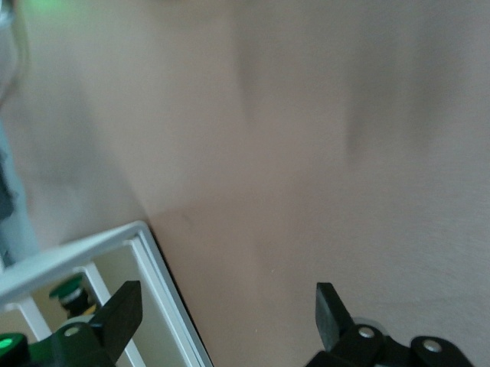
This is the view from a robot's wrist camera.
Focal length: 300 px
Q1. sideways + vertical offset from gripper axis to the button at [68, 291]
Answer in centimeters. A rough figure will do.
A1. left: 20 / down: 8

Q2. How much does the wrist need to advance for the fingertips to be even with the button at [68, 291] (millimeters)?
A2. 182

